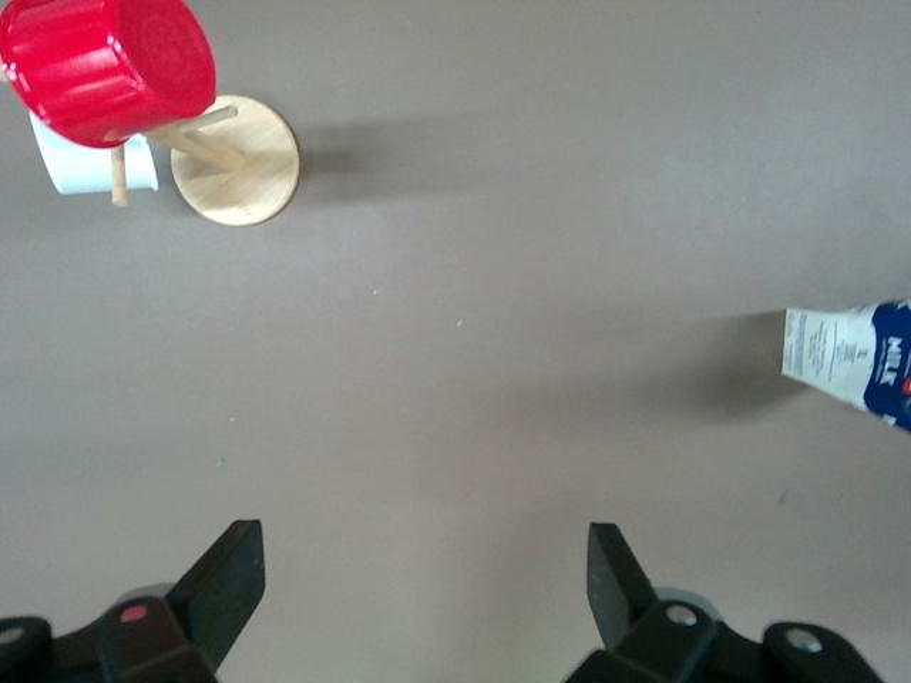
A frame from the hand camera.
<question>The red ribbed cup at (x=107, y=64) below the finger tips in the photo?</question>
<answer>no</answer>
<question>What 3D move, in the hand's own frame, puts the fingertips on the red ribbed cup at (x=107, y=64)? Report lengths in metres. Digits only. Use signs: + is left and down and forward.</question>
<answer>(0.162, -0.191, 0.120)</answer>
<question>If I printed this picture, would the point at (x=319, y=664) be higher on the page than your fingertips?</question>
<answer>no</answer>
